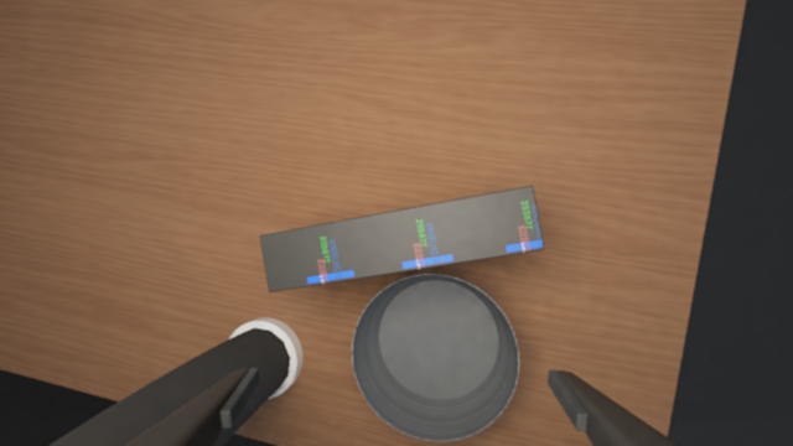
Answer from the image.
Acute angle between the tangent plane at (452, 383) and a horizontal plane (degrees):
0°
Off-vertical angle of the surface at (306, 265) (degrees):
90°
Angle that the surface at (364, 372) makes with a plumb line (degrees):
10°
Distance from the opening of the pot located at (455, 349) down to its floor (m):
0.059 meters
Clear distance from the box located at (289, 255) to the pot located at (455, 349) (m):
0.011 meters
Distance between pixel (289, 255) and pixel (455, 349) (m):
0.213 meters
